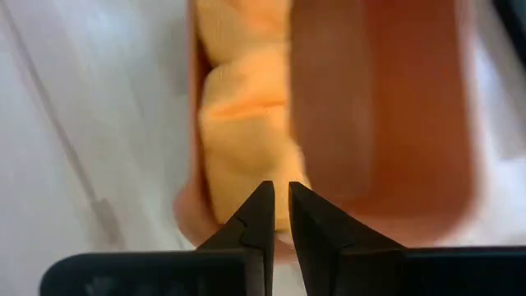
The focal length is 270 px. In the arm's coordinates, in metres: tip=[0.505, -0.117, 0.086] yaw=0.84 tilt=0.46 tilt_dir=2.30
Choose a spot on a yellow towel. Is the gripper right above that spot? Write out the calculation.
Yellow towel: pixel (252, 154)
Spot straight below the gripper: (268, 183)
Offset right in the picture: about -0.014 m
Offset up in the picture: about 0.017 m
Picture right, in the arm's axes = (cos(yaw), sin(yaw)) = (cos(0.84), sin(0.84)) = (0.667, 0.745)
Picture up, in the arm's axes = (-sin(yaw), cos(yaw)) = (-0.745, 0.667)
Move = offset right * picture right + offset up * picture up = -0.014 * (0.667, 0.745) + 0.017 * (-0.745, 0.667) = (-0.022, 0.001) m
New position = tip + move = (0.505, -0.117) + (-0.022, 0.001) = (0.483, -0.116) m
Length of the move = sqrt((-0.022)^2 + 0.001^2) = 0.022 m
Lined up (within 0.02 m)? 0.022 >= 0.02, so no
